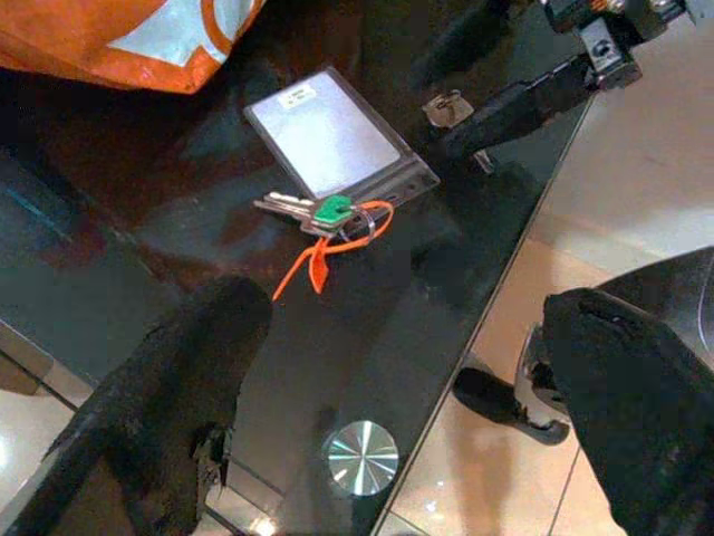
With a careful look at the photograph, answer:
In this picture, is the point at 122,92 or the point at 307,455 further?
the point at 122,92

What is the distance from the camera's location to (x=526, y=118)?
0.206 metres

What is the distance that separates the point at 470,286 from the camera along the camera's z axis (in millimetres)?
223

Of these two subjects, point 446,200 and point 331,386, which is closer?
point 331,386

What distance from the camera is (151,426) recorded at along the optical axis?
2.36 inches

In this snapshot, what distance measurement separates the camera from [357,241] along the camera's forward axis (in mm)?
214

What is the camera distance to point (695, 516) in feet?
0.198

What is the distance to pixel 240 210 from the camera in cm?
24.2

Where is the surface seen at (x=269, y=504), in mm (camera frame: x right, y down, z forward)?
(-38, 99, 188)

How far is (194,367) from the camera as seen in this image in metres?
0.069

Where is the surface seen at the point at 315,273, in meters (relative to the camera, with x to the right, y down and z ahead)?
(-0.022, 0.002, 0.214)

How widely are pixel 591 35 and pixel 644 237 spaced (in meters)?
0.718

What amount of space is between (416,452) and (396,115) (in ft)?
0.592

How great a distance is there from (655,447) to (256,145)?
0.238m

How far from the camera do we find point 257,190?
0.806 feet

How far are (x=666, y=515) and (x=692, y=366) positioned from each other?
0.021 metres

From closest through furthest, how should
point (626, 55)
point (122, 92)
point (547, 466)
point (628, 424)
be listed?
point (628, 424) < point (626, 55) < point (122, 92) < point (547, 466)

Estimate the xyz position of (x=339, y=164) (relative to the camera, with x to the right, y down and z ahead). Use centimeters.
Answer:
(-1.2, -5.6, 24.5)

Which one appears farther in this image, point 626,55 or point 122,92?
point 122,92

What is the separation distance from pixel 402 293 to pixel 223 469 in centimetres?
14.8

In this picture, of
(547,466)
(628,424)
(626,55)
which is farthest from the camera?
(547,466)

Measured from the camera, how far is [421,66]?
0.275 meters

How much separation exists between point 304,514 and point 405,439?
0.052 meters
